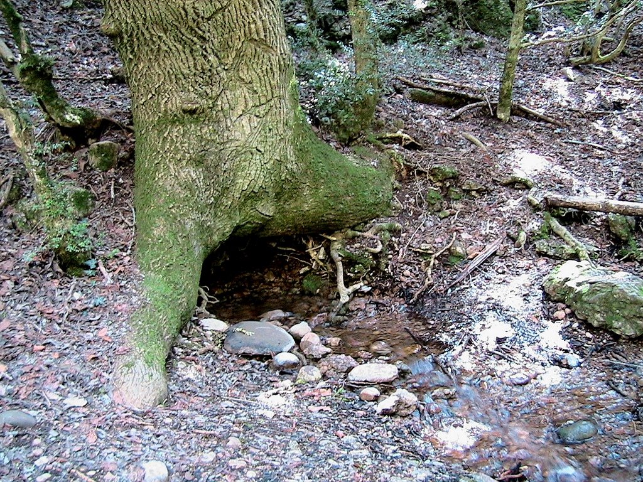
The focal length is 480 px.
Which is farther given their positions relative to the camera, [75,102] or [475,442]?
[75,102]

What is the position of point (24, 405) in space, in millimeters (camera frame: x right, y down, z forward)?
(-1569, 867, 2527)

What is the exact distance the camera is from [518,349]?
3967mm

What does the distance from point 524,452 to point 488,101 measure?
5572mm

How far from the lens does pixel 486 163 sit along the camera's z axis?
6039mm

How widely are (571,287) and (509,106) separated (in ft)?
12.2

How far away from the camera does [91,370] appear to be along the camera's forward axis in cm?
290

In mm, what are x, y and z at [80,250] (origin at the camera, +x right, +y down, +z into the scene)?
(-1841, 69, 3652)

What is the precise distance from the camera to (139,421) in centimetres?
265

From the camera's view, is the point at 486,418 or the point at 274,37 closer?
the point at 486,418

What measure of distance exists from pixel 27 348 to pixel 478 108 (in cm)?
660

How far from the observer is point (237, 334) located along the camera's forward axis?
3.83 m

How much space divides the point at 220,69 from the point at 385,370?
9.38 feet

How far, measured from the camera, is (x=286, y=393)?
10.7 feet

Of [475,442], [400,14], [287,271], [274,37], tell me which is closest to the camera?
[475,442]

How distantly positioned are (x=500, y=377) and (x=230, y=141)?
2985mm

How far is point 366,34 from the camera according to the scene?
5.79 meters

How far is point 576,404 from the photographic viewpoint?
337cm

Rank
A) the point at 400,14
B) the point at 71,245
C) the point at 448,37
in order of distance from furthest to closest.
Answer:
the point at 448,37 > the point at 400,14 > the point at 71,245

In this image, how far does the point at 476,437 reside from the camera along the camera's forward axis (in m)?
3.08

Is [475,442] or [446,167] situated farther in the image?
[446,167]

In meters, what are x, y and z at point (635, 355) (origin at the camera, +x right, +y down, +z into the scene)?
(2.46, 0.90, 3.75)

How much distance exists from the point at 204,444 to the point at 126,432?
0.41m
